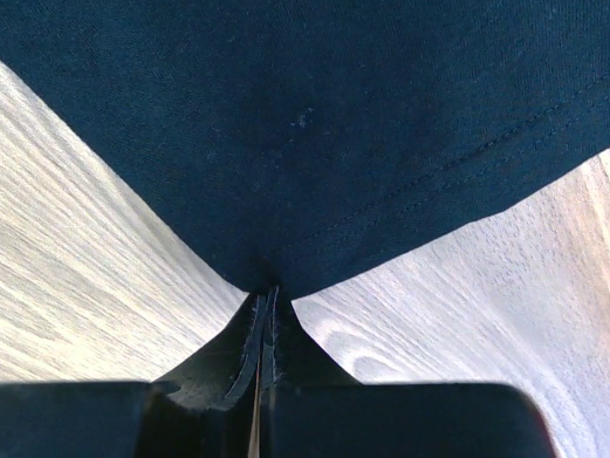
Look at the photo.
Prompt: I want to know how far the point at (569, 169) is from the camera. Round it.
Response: 13 centimeters

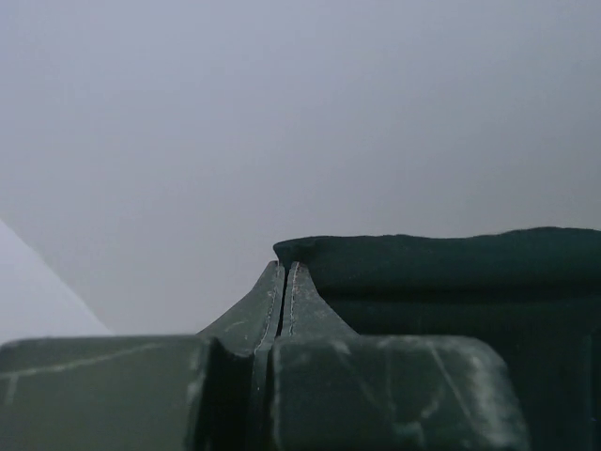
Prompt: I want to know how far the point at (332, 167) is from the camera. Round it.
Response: 34 centimeters

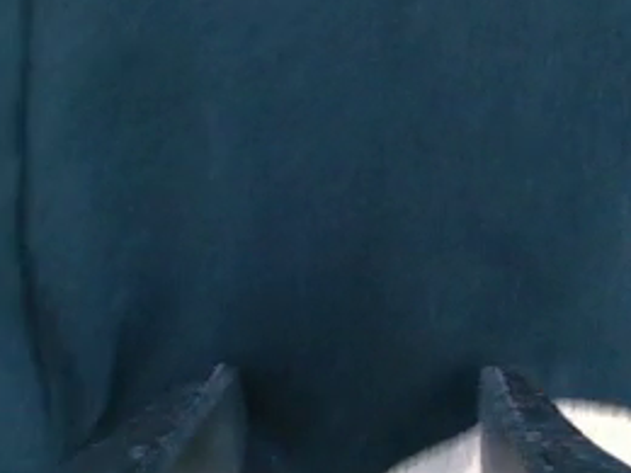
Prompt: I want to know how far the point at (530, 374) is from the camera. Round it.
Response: 15 centimeters

